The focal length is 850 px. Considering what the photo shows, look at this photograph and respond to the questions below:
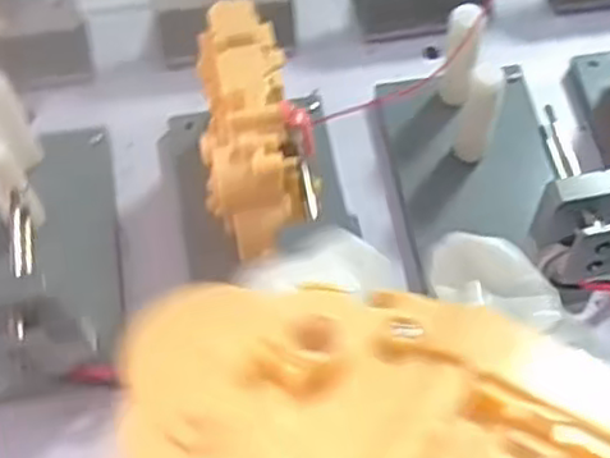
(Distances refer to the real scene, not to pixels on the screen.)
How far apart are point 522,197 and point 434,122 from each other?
52mm

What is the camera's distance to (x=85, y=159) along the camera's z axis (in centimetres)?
37.8

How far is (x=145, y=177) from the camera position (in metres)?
0.379

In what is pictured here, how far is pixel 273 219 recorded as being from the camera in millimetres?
293

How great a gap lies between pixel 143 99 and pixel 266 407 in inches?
10.99

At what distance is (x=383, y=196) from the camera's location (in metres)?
0.371

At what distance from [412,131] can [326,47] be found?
0.071 meters

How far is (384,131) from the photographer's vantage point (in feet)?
1.247

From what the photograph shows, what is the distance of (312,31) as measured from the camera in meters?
0.423

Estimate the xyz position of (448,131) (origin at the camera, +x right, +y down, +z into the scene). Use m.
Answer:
(0.064, -0.043, 0.372)

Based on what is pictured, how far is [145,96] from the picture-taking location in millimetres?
401

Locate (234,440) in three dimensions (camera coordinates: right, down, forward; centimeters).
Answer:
(-1.1, 3.5, 13.9)

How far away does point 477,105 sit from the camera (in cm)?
33.5

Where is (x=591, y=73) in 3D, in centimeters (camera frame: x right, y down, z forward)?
(13.4, -7.1, 38.9)

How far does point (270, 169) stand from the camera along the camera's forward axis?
285 millimetres
